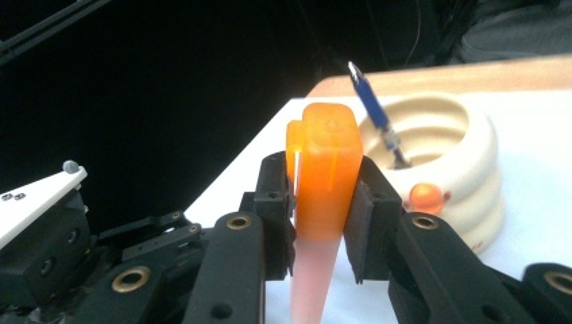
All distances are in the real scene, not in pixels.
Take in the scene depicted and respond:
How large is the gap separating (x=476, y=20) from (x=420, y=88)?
164.9 cm

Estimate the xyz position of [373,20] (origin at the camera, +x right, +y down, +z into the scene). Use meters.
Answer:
(0.405, -0.651, 1.353)

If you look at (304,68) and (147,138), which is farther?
(304,68)

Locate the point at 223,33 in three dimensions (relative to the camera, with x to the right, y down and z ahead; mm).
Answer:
(-248, -512, 1167)

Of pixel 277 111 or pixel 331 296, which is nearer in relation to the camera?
pixel 331 296

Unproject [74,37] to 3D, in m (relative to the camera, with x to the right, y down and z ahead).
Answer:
(-0.605, -0.357, 0.836)

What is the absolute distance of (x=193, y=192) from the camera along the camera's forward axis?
116.9cm

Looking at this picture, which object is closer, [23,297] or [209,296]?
[209,296]

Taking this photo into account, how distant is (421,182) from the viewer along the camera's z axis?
0.167 metres

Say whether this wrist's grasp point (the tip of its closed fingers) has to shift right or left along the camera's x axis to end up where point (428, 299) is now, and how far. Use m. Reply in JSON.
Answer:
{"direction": "right", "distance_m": 0.017}

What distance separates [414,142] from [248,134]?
1125 millimetres

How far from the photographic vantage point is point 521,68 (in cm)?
36.0

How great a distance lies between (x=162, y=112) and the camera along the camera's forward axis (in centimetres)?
104.3

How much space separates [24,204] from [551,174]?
350mm

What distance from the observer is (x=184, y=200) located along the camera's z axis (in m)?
1.146

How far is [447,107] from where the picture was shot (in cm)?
21.0

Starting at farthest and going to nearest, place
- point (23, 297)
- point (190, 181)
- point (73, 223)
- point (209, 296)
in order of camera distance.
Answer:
point (190, 181), point (73, 223), point (23, 297), point (209, 296)

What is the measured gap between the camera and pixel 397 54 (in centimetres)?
141.9

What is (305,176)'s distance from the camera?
3.35 inches

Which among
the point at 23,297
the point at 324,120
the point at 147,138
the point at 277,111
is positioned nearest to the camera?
the point at 324,120

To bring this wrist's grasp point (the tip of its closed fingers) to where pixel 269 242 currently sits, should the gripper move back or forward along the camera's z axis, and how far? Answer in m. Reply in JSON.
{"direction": "back", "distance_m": 0.035}

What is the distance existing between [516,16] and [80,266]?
202.0cm

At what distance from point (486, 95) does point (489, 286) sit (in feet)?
1.143

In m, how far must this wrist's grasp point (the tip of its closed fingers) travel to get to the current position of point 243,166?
0.364

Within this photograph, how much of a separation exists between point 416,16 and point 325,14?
15.98 inches

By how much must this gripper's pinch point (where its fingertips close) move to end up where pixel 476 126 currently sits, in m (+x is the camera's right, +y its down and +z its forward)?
(0.105, -0.028, 0.061)

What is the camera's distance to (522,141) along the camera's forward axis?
0.263 m
